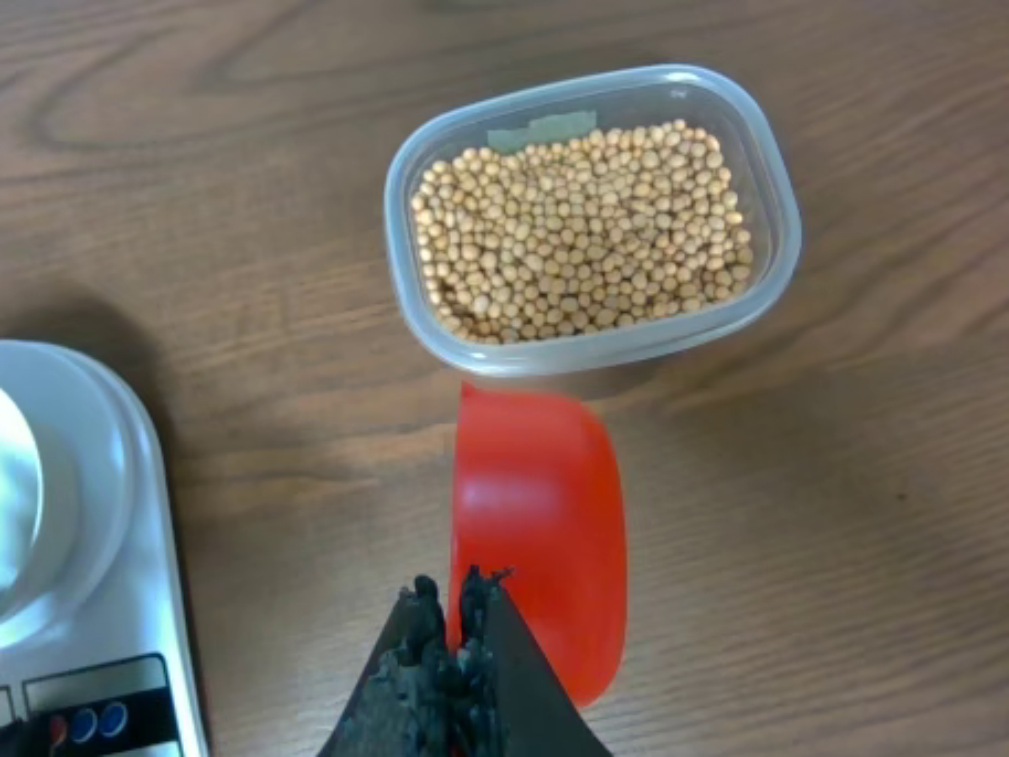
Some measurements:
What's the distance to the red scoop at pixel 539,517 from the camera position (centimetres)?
10.8 cm, roughly.

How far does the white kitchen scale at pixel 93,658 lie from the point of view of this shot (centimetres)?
It's roughly 31.6 cm from the lens.

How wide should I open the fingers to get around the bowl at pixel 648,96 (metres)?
Around 0.162 m, I'd say.

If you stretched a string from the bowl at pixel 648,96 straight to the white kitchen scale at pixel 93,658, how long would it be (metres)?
About 0.344 m apart.

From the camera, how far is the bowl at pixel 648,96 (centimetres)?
30.4 cm.

